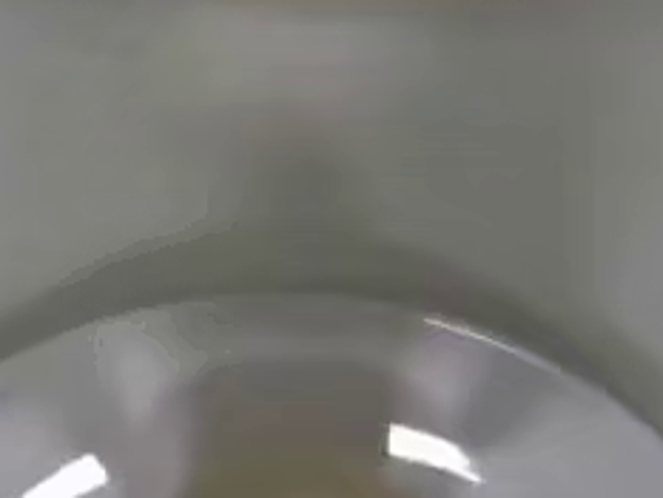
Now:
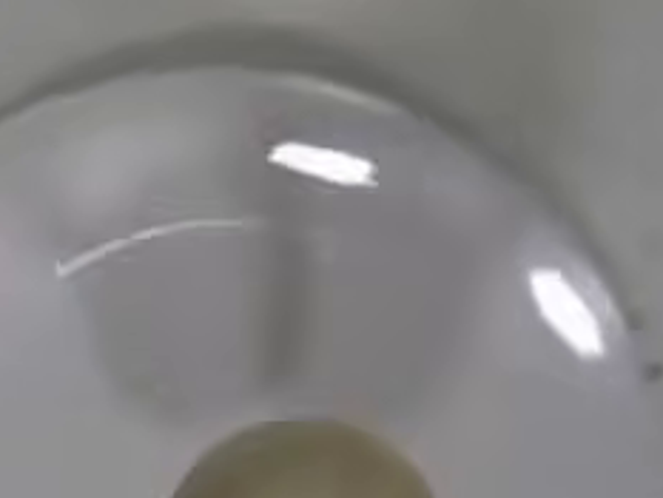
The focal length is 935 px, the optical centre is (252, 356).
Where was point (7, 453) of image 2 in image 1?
out of view
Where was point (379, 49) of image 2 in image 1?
[418, 231]
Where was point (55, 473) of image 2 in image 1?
out of view
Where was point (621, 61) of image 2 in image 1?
out of view
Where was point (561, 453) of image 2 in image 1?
out of view
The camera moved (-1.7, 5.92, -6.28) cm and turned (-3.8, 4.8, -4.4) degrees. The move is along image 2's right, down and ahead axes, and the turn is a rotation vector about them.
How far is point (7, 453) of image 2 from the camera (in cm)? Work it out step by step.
In image 1: out of view, so can't triangulate
Depth by eye ≈ 31.3 cm
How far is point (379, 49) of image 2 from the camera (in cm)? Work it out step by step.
In image 1: (418, 231)
Lens distortion: small
Without the rotation = (418, 231) rotated by (3.8, -4.8, 4.4) degrees = (351, 179)
Disparity in y = 179 - 49 = 130 px
Pixels from centre = 179 - 356 = -177 px
Depth = (focal length · move down - pixels from centre · move ahead) / disparity = (935 · 5.92 - (-177) · (-6.28)) / 130 = (5535.2 - 1111.56) / 130 = 4423.64 / 130 = 34.0 cm
